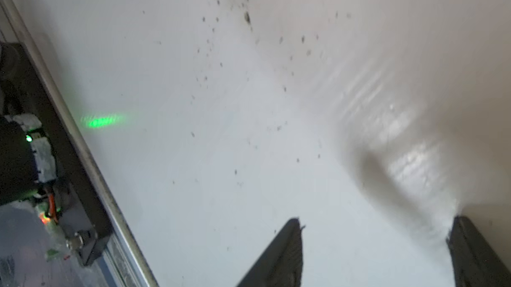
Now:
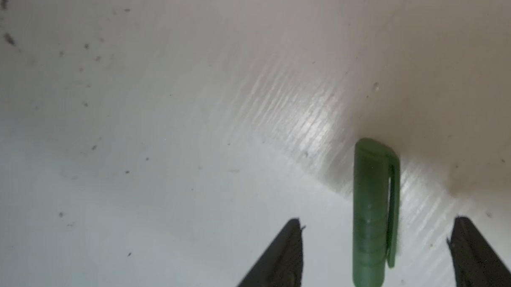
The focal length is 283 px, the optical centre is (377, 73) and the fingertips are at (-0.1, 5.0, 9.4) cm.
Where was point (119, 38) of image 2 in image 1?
[332, 39]
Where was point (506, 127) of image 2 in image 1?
out of view
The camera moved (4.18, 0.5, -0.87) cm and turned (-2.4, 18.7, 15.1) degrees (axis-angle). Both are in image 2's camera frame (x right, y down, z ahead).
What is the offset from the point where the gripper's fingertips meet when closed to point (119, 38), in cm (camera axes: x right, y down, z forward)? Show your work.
Same point in image 1: (332, 39)
Lens distortion: small
With the camera's turn undone = (332, 39) rotated by (2.4, -18.7, -15.1) degrees = (218, 50)
Shift in x = 218 − 119 = 99 px
Pixels from centre = 218 − 377 = -159 px
Depth = (focal length × move right − pixels from centre × move ahead) ÷ shift = (283 × 4.18 − (-159) × (-0.87)) ÷ 99 = (1182.94 − 138.33) ÷ 99 = 1044.61 ÷ 99 = 10.6 cm
Right of the camera ≈ -9.8 cm
Down from the camera ≈ -1.2 cm
From the fingertips = (right, down, depth) − fingertips = (-9.8, -1.2, 10.6) − (-0.1, 5.0, 9.4) = (-9.7, -6.2, 1.2) cm
Between the fingers? no
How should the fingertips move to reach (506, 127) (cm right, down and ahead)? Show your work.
Same point in image 1: out of view, so can't triangulate
Depth by eye ≈ 10.0 cm
Right of the camera = (x − centre x) × depth ÷ focal length = (506 − 377) × 10.0 ÷ 283 = 4.6 cm
Down from the camera = (y − centre y) × depth ÷ focal length = (127 − 73) × 10.0 ÷ 283 = 1.9 cm
From the fingertips = (right, down, depth) − fingertips = (4.6, 1.9, 10.0) − (-0.1, 5.0, 9.4) = (4.7, -3.1, 0.6) cm
Between the fingers? no
